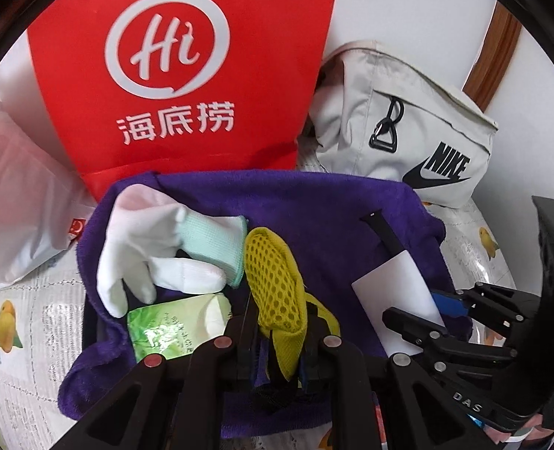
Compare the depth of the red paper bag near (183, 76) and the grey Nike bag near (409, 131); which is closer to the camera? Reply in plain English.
The red paper bag, it seems.
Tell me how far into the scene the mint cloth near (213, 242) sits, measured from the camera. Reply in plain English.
Roughly 161 mm from the viewpoint.
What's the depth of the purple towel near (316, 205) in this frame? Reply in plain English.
Roughly 235 mm from the viewpoint.
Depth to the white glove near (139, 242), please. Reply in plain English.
The camera is 119 mm from the white glove near (139, 242).
